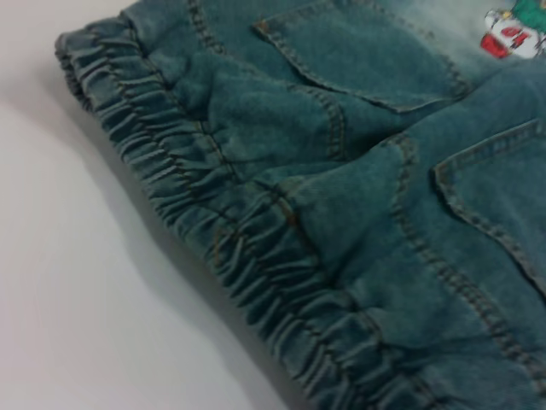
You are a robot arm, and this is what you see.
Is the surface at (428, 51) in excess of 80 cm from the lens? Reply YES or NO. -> NO
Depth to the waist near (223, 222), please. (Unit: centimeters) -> around 21.6 cm
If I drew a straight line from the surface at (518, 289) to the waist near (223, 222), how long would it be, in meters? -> around 0.146 m
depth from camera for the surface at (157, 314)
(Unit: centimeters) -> around 20.0 cm
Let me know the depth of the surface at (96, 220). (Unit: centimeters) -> around 21.7 cm
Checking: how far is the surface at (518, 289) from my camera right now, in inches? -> around 9.9 in
